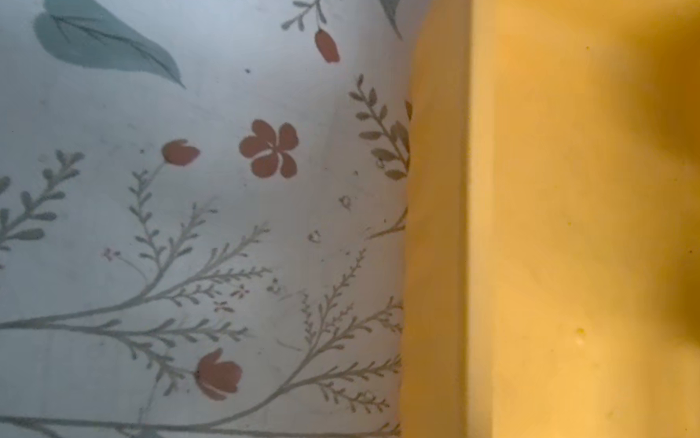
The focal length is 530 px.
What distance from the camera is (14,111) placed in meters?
0.145

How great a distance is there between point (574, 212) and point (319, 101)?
0.096 meters

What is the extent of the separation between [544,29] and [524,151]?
4.6cm

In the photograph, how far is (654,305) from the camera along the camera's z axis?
18.6cm

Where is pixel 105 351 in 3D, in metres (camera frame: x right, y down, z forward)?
(-0.056, 0.030, 0.137)

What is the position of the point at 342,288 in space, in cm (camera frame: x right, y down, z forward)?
(-0.1, 2.0, 15.8)

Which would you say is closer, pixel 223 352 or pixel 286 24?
pixel 223 352

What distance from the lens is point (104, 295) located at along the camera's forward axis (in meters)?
0.140

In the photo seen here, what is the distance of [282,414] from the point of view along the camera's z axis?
0.144 metres

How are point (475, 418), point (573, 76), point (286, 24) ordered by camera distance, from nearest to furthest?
point (475, 418) → point (286, 24) → point (573, 76)

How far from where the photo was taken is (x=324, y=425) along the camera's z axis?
146mm

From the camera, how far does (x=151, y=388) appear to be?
0.137 meters

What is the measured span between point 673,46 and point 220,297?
193 mm

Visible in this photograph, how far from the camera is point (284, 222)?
0.517ft

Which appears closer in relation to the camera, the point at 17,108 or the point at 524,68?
the point at 17,108

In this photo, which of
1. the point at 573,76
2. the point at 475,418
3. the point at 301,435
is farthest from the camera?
the point at 573,76

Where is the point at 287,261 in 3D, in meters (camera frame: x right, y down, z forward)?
(-0.016, 0.012, 0.155)

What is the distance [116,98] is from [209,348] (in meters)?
0.063

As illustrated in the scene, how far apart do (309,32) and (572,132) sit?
0.098 meters

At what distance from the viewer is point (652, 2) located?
0.190 m

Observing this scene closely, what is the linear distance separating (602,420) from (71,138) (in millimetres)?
178

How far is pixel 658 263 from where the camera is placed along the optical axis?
0.626ft

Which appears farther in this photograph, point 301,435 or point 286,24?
point 286,24
